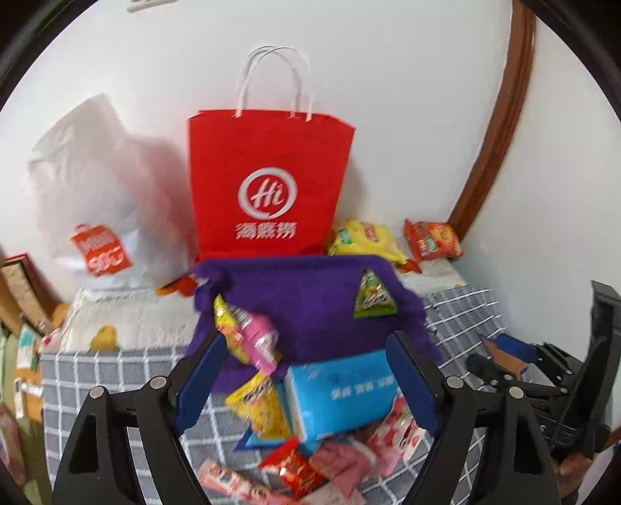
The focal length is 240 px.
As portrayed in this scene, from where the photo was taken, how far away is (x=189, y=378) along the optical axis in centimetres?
7.1

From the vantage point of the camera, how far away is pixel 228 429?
0.227 metres

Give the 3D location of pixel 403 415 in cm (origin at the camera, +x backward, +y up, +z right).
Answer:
(-21.3, -16.2, 10.8)

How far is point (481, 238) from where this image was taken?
0.563 metres

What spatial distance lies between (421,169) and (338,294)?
0.370 m

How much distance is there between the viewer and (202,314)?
0.296 metres

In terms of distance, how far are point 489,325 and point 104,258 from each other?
74.7 centimetres

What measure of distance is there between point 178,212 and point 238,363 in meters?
0.274

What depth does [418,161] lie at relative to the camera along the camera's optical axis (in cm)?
47.3

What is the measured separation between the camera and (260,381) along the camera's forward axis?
0.808 feet

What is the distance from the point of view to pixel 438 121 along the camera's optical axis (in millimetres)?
402

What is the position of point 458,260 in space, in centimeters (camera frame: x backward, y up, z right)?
(-66.3, 2.8, 49.3)

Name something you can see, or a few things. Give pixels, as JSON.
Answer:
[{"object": "checked cloth", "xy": [97, 373]}]

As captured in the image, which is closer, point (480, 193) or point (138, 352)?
point (138, 352)

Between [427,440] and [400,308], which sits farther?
[400,308]

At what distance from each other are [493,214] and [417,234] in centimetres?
25.9

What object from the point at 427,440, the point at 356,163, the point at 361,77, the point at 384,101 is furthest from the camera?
the point at 356,163

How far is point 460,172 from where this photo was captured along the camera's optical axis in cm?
52.1
